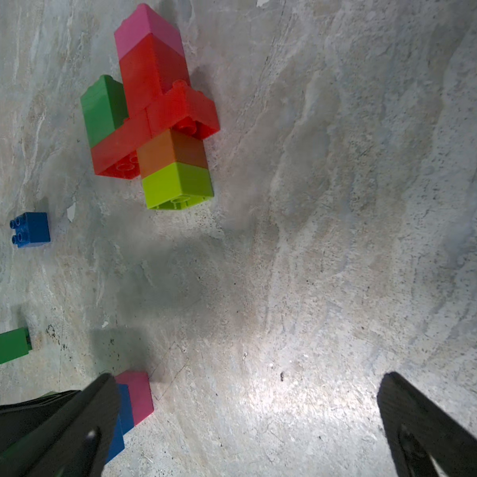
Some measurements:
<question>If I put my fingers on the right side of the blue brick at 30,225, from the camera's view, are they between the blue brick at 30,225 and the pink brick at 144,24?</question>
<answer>yes</answer>
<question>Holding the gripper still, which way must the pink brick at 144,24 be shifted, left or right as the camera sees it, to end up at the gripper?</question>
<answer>right</answer>
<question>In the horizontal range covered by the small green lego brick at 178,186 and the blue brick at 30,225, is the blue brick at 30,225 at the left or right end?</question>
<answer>left</answer>
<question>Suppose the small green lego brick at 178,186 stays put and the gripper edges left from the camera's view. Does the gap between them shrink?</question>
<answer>yes</answer>
